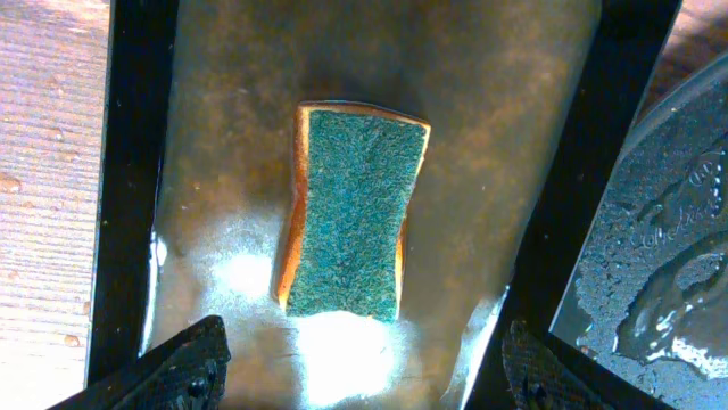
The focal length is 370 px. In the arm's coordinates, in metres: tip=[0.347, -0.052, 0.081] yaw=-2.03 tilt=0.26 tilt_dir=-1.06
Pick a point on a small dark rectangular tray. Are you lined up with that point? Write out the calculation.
Small dark rectangular tray: at (135, 171)
Spot straight below the gripper: (344, 253)
Gap right in the image ≈ -0.083 m
Gap up in the image ≈ 0.033 m
Image right, in the arm's axes = (cos(yaw), sin(yaw)) = (cos(-2.03), sin(-2.03)) = (-0.443, -0.896)
Image up, in the arm's axes = (-sin(yaw), cos(yaw)) = (0.896, -0.443)
Move = gap right * image right + gap up * image up = -0.083 * (-0.443, -0.896) + 0.033 * (0.896, -0.443) = (0.066, 0.060) m
New position = tip + move = (0.347, -0.052) + (0.066, 0.060) = (0.413, 0.008) m
Distance to move = sqrt(0.066^2 + 0.060^2) = 0.089 m
Lined up (within 0.02 m)? 0.089 >= 0.02, so no
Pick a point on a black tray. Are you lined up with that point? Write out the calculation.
Black tray: at (557, 194)
Spot straight below the gripper: (344, 253)
Gap right in the image ≈ 0.107 m
Gap up in the image ≈ 0.019 m
Image right, in the arm's axes = (cos(yaw), sin(yaw)) = (cos(-2.03), sin(-2.03)) = (-0.443, -0.896)
Image up, in the arm's axes = (-sin(yaw), cos(yaw)) = (0.896, -0.443)
Move = gap right * image right + gap up * image up = 0.107 * (-0.443, -0.896) + 0.019 * (0.896, -0.443) = (-0.030, -0.104) m
New position = tip + move = (0.347, -0.052) + (-0.030, -0.104) = (0.317, -0.156) m
Distance to move = sqrt((-0.030)^2 + (-0.104)^2) = 0.108 m
Lined up (within 0.02 m)? 0.108 >= 0.02, so no
